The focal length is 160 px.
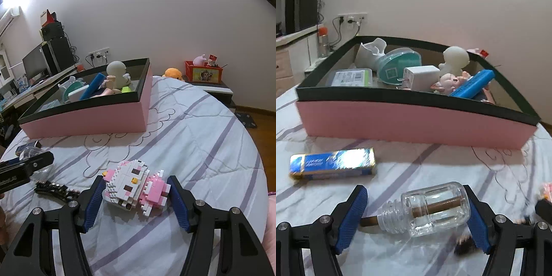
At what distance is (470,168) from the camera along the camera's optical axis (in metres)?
0.150

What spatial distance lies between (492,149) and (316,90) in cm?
19.6

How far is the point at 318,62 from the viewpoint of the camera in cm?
89.8

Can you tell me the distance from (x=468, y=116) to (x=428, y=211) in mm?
94

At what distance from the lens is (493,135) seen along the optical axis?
0.161 metres

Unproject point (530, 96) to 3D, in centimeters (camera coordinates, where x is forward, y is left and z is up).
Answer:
(148.1, -141.1, 52.4)

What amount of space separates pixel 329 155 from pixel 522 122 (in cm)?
20.1

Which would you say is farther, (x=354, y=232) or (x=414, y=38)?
(x=414, y=38)

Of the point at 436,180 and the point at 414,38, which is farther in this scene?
the point at 414,38

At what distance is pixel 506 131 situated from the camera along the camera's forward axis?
158 mm

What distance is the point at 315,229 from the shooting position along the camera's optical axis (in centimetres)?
5.7

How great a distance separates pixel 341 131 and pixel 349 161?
4.1 centimetres

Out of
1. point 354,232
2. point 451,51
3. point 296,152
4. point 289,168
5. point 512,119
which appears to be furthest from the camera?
point 451,51

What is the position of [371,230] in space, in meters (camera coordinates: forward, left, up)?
(0.094, 0.030, -0.065)

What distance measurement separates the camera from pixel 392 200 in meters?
0.114

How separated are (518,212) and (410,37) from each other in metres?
1.296

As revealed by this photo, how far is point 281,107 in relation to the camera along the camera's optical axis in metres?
0.161

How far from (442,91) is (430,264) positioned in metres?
0.198

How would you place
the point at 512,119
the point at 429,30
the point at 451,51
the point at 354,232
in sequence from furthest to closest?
the point at 429,30, the point at 451,51, the point at 512,119, the point at 354,232

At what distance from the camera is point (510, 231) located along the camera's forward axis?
0.057 meters

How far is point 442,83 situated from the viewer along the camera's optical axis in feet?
0.671

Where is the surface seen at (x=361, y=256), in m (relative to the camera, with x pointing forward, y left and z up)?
(0.079, 0.035, -0.079)

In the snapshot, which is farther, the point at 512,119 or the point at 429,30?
the point at 429,30
